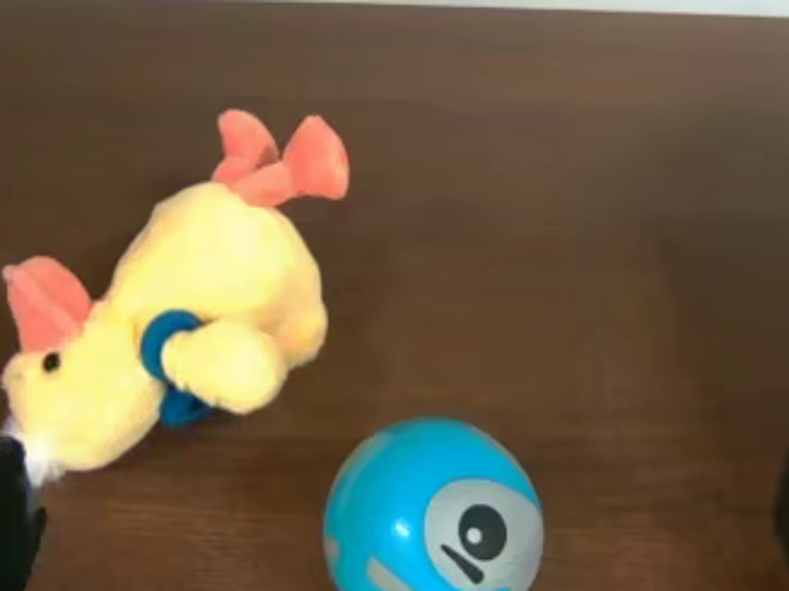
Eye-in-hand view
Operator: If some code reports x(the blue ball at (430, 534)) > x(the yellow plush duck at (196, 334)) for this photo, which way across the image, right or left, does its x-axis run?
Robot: Right.
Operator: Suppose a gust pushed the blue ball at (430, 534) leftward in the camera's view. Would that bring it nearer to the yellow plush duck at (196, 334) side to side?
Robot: Yes.
